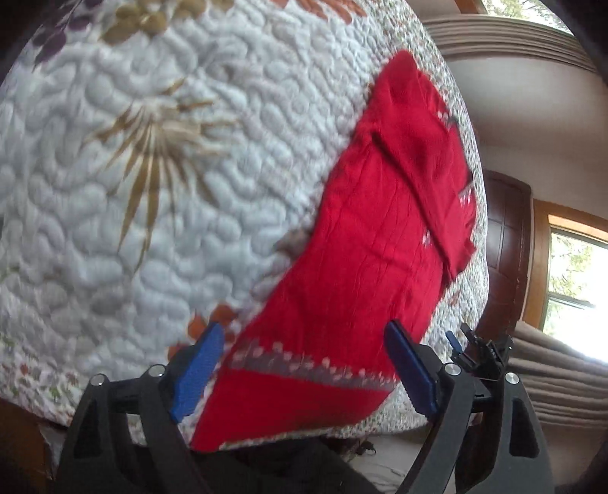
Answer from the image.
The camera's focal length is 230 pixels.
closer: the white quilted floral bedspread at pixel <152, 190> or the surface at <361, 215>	the white quilted floral bedspread at pixel <152, 190>
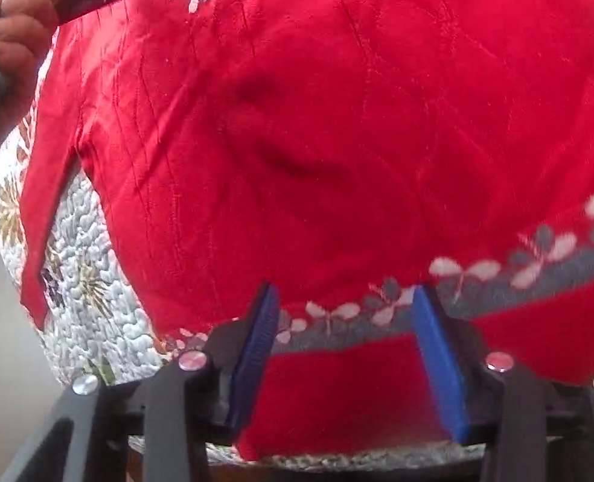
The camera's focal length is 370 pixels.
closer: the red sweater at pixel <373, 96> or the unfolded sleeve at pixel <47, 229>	the red sweater
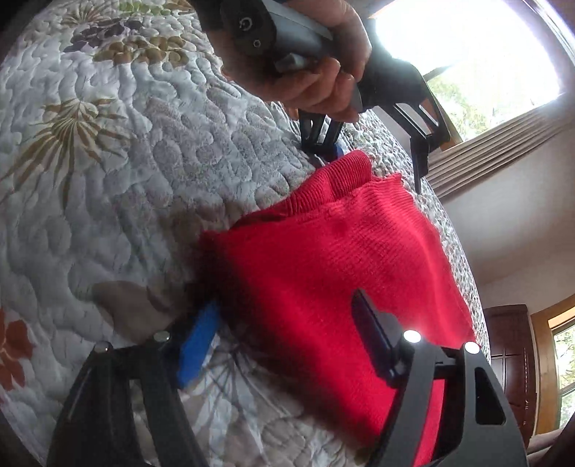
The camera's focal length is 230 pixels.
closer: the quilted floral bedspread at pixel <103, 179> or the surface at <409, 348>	the surface at <409, 348>
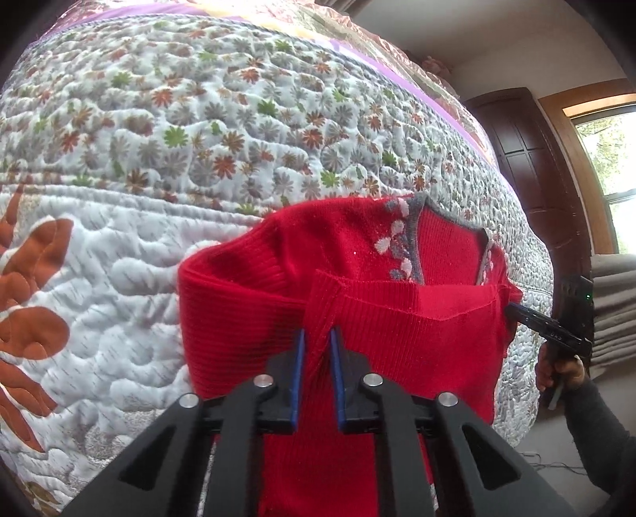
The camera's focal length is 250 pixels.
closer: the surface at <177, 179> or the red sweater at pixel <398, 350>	the surface at <177, 179>
